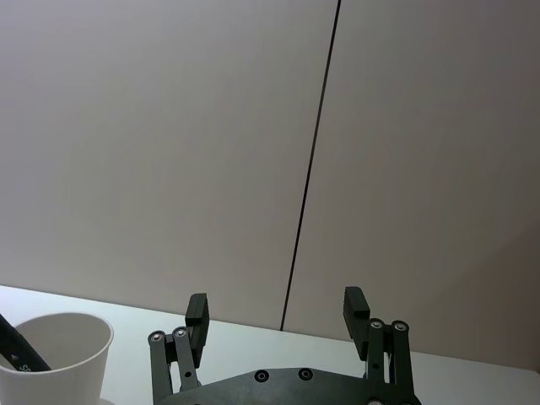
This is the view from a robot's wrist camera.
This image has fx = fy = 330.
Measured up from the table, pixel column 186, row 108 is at 13.0 inches.
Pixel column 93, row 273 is 1.8 inches above the table.
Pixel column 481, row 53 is 18.1 inches above the table.
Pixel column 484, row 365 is 0.0 inches above the table.
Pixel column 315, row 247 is 5.9 inches above the table.
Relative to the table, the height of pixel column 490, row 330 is 2.4 inches.
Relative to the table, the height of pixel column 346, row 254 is 5.9 inches.
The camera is 12.2 inches above the table.
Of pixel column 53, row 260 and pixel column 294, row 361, pixel column 53, row 260 is higher.
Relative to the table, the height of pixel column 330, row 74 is 15.9 inches.
